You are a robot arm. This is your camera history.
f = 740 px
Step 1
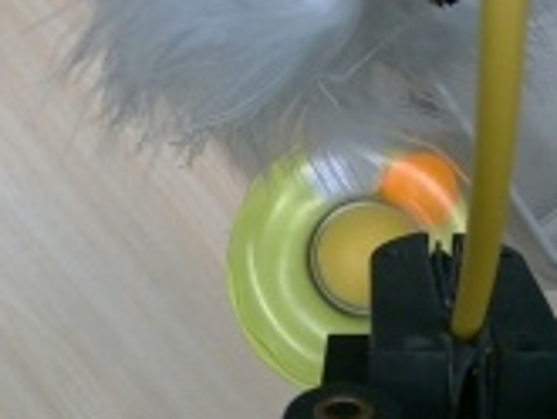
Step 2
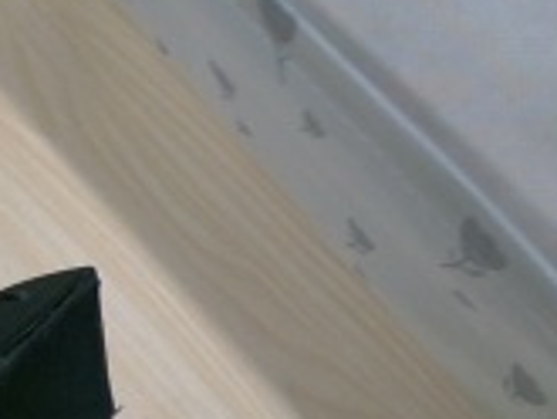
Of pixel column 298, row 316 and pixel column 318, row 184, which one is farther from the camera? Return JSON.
{"answer": "pixel column 298, row 316"}

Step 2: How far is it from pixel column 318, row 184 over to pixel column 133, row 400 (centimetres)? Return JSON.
{"answer_cm": 15.4}

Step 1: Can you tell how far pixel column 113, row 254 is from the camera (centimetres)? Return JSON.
{"answer_cm": 48.6}

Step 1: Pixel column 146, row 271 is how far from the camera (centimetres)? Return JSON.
{"answer_cm": 48.4}

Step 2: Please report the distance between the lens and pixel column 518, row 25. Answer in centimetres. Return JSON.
{"answer_cm": 43.1}

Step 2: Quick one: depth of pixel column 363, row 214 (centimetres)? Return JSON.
{"answer_cm": 30.4}

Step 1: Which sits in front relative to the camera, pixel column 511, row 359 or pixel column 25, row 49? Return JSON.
{"answer": "pixel column 511, row 359"}

